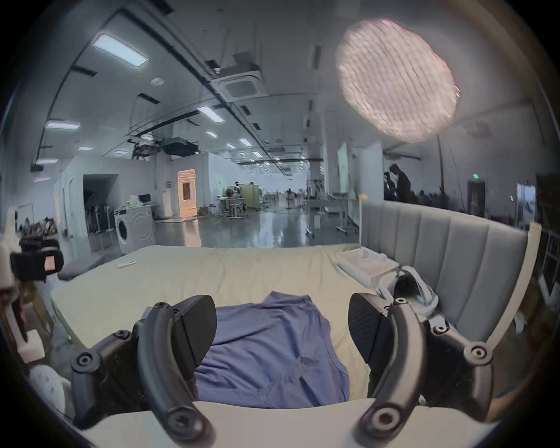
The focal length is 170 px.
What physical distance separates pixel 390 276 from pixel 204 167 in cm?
765.1

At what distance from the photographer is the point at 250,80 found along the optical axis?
2.44m

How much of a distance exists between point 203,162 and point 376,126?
7.28m

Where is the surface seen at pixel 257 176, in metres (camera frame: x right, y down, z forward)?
(-1.049, -2.209, 7.434)

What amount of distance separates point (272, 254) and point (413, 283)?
3.052ft

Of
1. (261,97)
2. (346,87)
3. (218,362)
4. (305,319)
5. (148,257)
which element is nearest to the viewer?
(218,362)

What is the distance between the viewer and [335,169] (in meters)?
5.57

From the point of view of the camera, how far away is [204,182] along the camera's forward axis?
6691 millimetres

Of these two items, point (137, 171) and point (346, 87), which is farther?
point (137, 171)

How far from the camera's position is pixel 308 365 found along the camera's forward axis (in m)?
0.32

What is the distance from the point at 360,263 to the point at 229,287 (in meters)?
0.68

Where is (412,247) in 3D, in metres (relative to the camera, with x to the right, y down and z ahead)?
(0.608, 0.106, 0.601)

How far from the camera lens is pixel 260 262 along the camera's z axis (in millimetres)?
1069

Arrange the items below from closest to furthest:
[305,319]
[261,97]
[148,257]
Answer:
[305,319]
[148,257]
[261,97]

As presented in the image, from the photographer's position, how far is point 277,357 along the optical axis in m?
0.36

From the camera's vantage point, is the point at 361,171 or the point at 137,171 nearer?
the point at 361,171

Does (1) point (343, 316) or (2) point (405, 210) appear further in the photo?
(2) point (405, 210)

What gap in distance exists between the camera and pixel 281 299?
0.63 metres

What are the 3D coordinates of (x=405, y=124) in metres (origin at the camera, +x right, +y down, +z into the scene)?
(0.829, -0.657, 0.753)

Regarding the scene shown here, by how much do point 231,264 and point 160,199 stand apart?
7.36 metres

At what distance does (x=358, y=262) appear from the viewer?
822 millimetres

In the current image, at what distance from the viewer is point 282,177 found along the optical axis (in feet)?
24.86

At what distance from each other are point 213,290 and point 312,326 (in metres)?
0.49
